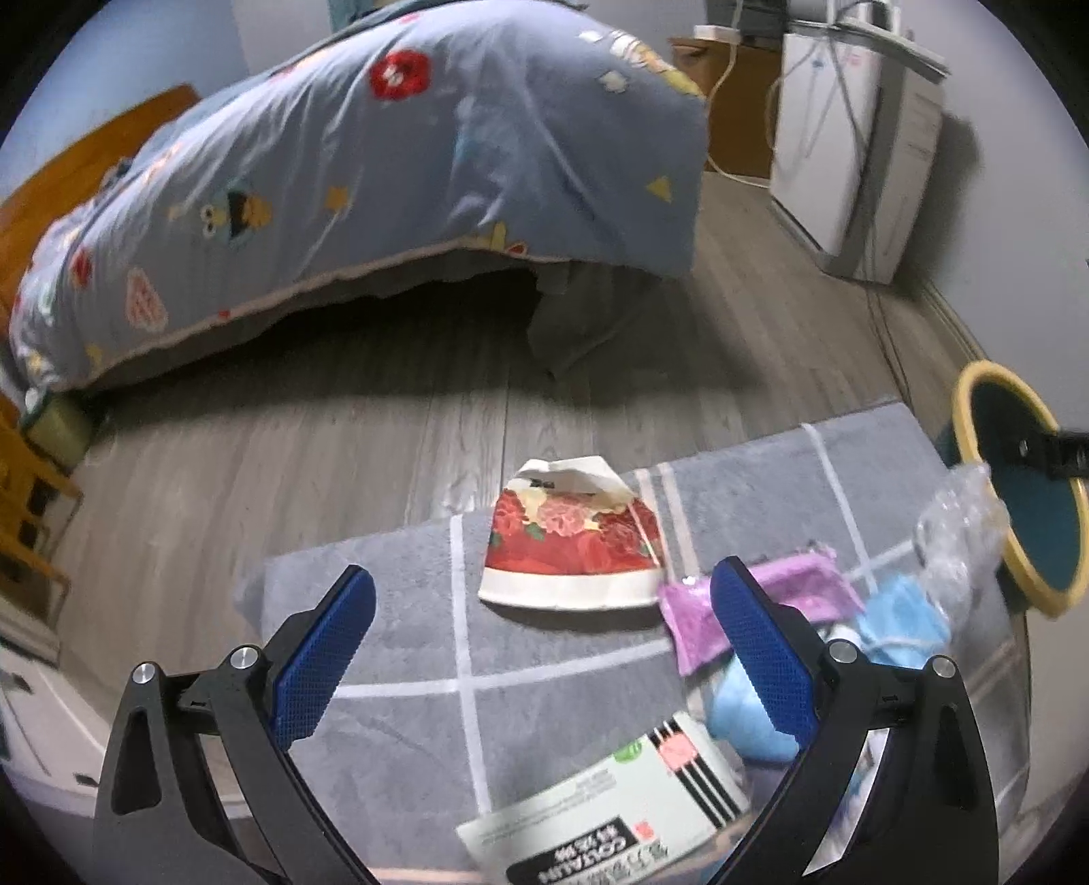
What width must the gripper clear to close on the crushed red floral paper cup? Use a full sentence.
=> In reality, the crushed red floral paper cup is 0.090 m wide.
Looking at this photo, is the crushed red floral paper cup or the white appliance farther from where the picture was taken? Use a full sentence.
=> Checking the crushed red floral paper cup against the white appliance, the farther from the camera turns out to be the white appliance.
